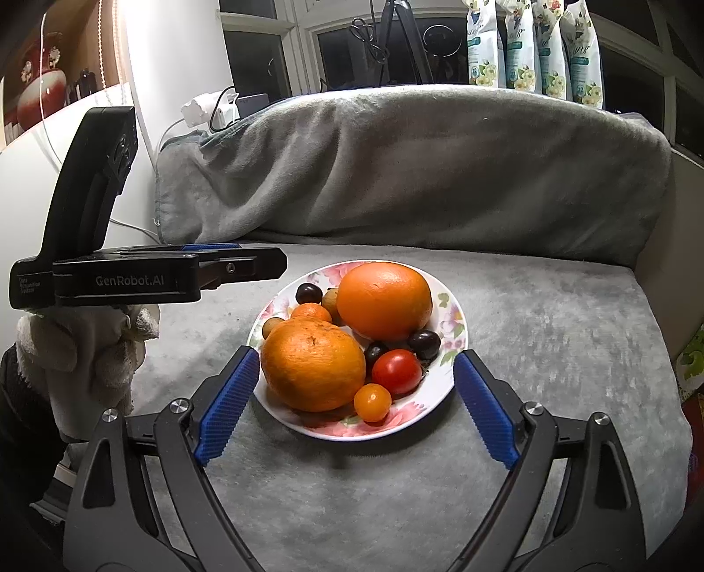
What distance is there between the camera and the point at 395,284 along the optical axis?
0.635 feet

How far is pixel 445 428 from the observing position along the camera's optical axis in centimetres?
15.9

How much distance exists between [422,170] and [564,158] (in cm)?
16.6

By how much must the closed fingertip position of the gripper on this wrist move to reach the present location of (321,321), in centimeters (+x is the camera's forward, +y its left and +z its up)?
(5.7, 2.4, 0.6)

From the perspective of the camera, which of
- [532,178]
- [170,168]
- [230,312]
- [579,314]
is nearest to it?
[579,314]

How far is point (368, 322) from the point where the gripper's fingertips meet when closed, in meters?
0.070

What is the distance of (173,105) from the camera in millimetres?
413

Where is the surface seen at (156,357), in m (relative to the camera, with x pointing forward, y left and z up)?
(0.248, 0.233, -0.094)

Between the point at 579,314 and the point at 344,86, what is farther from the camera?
the point at 344,86

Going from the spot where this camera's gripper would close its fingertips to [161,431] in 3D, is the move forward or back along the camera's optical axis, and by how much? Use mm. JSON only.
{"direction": "back", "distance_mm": 73}

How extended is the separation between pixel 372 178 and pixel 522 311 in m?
0.216

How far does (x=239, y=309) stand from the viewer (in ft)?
0.974

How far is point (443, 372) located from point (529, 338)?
9.9 centimetres

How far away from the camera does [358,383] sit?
0.537ft

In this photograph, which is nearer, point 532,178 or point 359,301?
point 359,301

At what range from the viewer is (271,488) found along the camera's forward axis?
13.7 cm

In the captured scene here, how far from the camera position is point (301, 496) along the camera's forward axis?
0.133m

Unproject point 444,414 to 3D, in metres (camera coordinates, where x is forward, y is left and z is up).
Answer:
(0.167, -0.063, -0.097)

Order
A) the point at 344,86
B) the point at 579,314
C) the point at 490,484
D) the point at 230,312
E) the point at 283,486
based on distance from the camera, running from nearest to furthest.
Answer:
the point at 490,484 → the point at 283,486 → the point at 579,314 → the point at 230,312 → the point at 344,86

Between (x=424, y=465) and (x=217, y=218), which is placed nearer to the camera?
(x=424, y=465)

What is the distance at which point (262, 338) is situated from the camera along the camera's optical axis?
22.4cm

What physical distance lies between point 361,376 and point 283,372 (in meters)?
0.050

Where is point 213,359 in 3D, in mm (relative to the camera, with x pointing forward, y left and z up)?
(242, 145, -83)

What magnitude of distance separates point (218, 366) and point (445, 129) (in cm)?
33.2

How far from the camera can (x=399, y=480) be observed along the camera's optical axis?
136mm

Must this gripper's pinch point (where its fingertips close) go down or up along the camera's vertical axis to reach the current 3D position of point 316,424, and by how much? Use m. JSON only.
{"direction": "down", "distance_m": 0.058}

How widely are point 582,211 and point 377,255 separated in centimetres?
26.4
